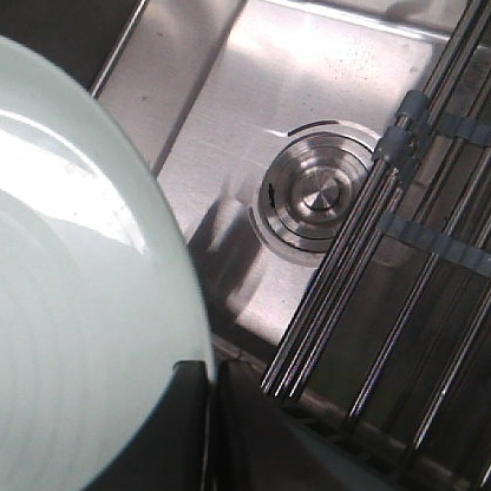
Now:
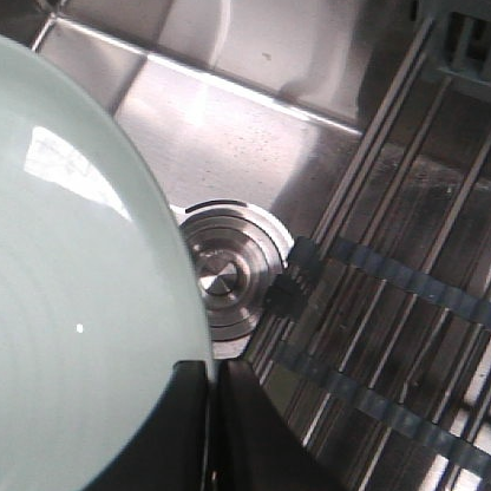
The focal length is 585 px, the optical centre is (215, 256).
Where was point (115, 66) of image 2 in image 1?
[218, 6]
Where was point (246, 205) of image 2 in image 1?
[346, 124]
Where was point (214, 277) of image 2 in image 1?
[316, 194]
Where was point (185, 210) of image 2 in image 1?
[288, 134]
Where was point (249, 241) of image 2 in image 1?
[351, 157]
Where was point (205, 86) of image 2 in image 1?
[307, 15]
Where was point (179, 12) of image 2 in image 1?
out of view
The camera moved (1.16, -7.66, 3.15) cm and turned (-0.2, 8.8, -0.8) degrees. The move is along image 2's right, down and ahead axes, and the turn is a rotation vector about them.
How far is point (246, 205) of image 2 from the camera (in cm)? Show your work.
Same point in image 1: (346, 124)
Lens distortion: small
Without the rotation = (346, 124) rotated by (0.2, -8.8, 0.8) degrees = (256, 126)
Shift in y = 126 - 205 = -79 px
Pixels from centre = 126 - 256 = -130 px
Depth = (focal length · move down - pixels from centre · move ahead) / shift = (585 · (-7.66) - (-130) · 3.15) / (-79) = (-4481.1 - (-409.5)) / (-79) = -4071.6 / (-79) = 51.5 cm
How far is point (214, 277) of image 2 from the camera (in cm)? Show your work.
Same point in image 1: (316, 194)
Lens distortion: small
Without the rotation = (316, 194) rotated by (0.2, -8.8, 0.8) degrees = (226, 194)
Shift in y = 194 - 277 = -83 px
Pixels from centre = 194 - 256 = -62 px
Depth = (focal length · move down - pixels from centre · move ahead) / shift = (585 · (-7.66) - (-62) · 3.15) / (-83) = (-4481.1 - (-195.3)) / (-83) = -4285.8 / (-83) = 51.6 cm
